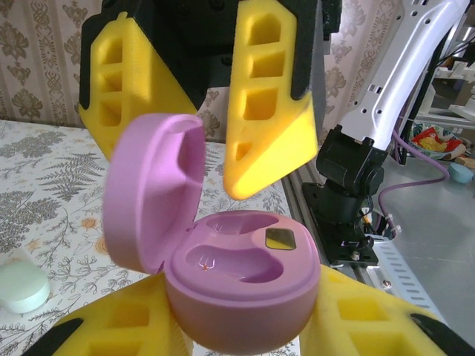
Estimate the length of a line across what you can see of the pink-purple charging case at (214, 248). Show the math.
Physical size ≈ 5.8 cm
Endpoints: (116, 147), (297, 334)
Size in pixels = √((297 − 116)² + (334 − 147)²) = 260 px
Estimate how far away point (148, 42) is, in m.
0.113
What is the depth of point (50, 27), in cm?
59.7
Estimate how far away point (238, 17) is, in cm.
9.2
